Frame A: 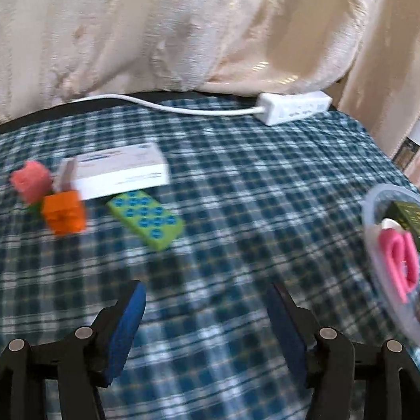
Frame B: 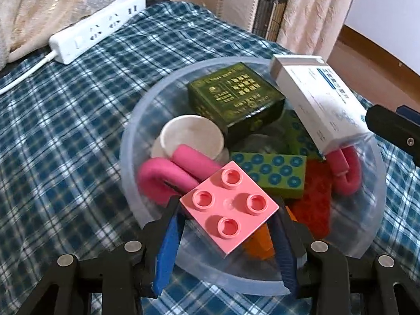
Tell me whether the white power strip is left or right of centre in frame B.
left

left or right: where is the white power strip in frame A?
right

